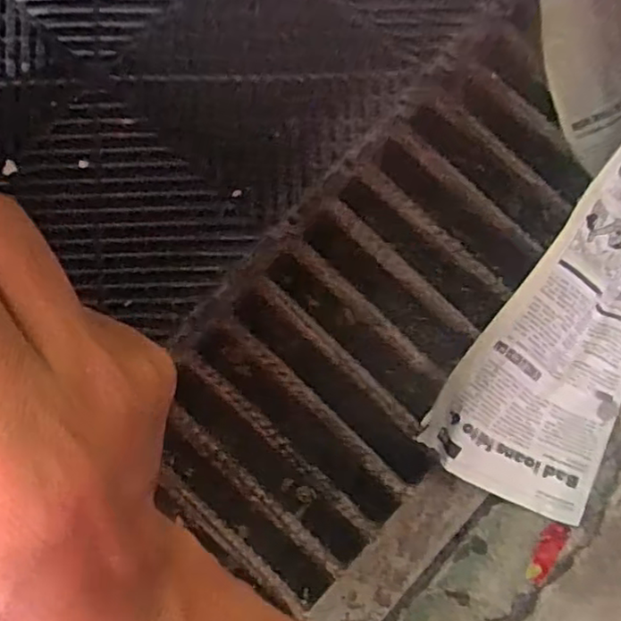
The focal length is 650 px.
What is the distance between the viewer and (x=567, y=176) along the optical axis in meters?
0.603

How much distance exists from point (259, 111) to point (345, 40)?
10.5 centimetres

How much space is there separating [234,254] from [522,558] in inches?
13.70

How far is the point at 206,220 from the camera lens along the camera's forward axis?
0.562 metres

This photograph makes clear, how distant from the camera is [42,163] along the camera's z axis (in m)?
0.560

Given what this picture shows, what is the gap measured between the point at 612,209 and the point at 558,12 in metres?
0.221

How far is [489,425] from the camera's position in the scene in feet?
1.756

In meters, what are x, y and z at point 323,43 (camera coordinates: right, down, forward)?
(0.009, -0.234, 0.616)

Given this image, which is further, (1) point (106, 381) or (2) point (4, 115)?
(2) point (4, 115)

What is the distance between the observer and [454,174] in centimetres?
62.0

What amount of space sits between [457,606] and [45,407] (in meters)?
0.479

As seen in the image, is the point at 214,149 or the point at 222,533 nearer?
the point at 222,533

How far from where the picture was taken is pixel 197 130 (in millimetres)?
581

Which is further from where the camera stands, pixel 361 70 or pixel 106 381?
pixel 361 70

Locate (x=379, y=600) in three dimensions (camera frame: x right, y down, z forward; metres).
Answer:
(0.057, 0.242, 0.517)

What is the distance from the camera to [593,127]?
63.2 cm

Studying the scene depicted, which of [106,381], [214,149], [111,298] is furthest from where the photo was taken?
[214,149]

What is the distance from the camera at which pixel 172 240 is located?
555 mm

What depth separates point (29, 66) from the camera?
1.909 ft

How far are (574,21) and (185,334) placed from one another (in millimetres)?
459

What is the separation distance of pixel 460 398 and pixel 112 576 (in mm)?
397

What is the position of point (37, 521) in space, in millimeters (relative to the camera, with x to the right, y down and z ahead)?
(-57, 44, 128)

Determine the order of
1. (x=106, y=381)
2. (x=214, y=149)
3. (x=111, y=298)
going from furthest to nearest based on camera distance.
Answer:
(x=214, y=149) → (x=111, y=298) → (x=106, y=381)
